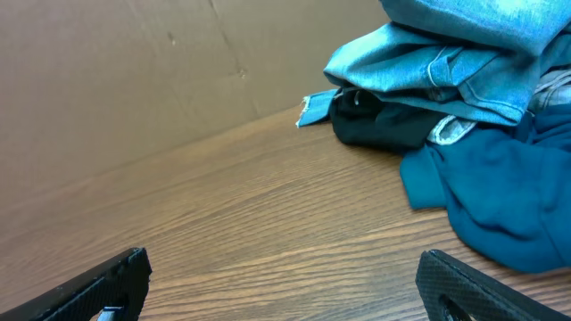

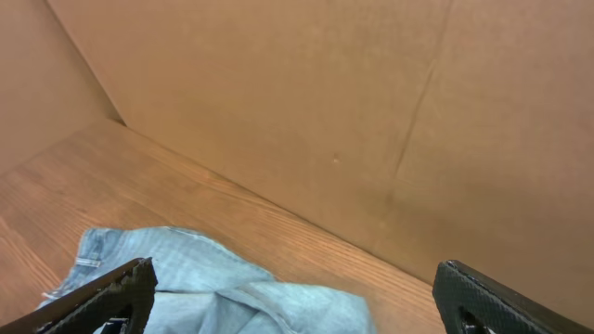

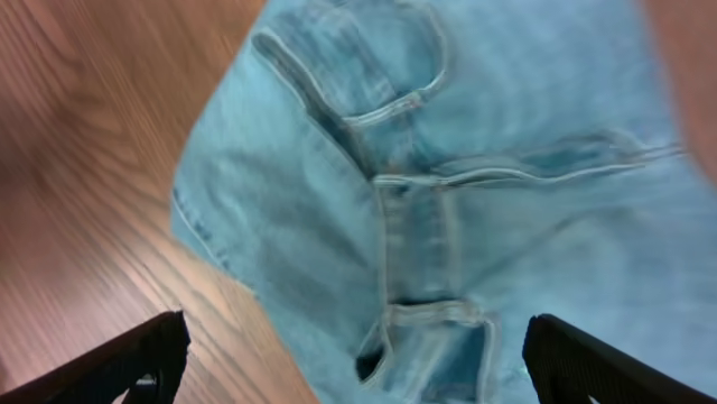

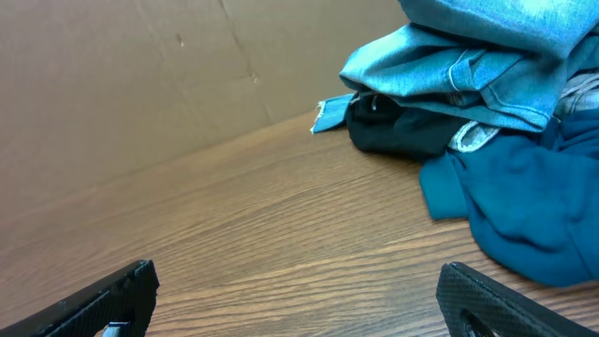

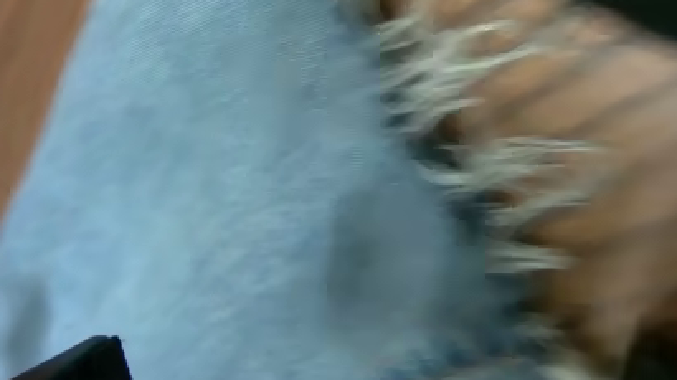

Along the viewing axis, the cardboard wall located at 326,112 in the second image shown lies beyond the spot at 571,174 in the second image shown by 13.5 centimetres.
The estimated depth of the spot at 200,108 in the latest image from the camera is 16.4 centimetres.
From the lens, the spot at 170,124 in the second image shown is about 76.5 centimetres away.
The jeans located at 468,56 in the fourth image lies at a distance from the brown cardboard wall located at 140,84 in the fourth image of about 56.5 centimetres.
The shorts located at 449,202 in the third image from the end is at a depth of 27.4 centimetres.
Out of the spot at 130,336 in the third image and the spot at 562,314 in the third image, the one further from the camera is the spot at 562,314 in the third image.
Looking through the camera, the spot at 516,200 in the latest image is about 10.2 centimetres away.
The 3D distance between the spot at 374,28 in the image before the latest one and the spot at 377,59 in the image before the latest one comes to 23.8 centimetres.
